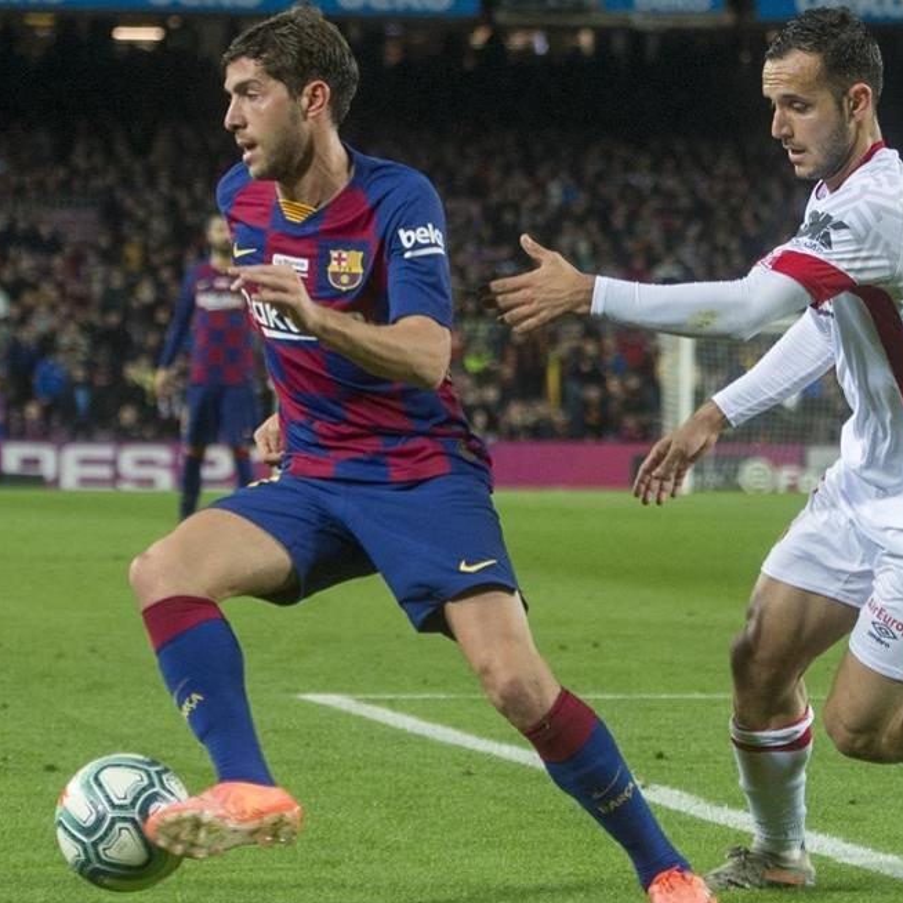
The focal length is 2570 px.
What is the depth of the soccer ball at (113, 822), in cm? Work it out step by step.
Edge pixels: (121, 752), (121, 892)
Actual span ≈ 28.3 cm
Span in pixels = 892 − 752 = 140 px
Distance = focal length × actual span / span in pixels = 2570 × 28.3 / 140 = 519.5 cm
